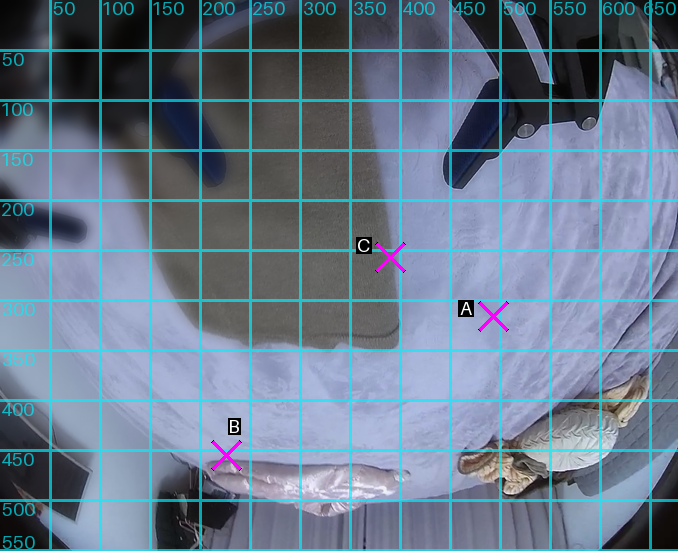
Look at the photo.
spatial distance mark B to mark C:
0.796 m
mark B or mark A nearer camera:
mark A
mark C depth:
0.202 m
